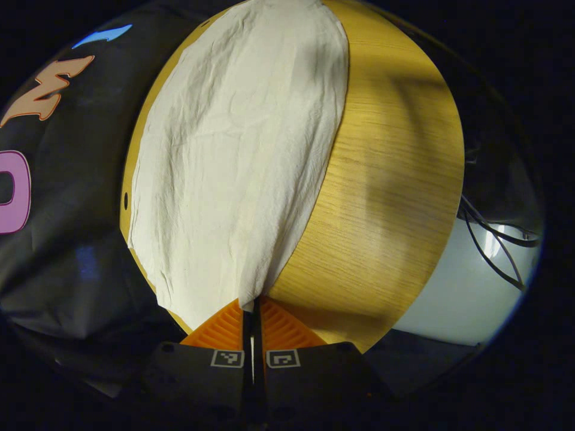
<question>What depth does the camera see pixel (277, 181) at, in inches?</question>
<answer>~4.3 in</answer>
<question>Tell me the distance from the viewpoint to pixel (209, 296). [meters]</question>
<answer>~0.160 m</answer>
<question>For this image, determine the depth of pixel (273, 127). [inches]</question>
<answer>~4.6 in</answer>
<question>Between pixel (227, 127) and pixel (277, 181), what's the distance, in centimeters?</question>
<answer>~8.3 cm</answer>
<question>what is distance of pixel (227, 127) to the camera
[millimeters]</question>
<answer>~141 mm</answer>
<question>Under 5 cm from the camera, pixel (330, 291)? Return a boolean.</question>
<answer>False</answer>
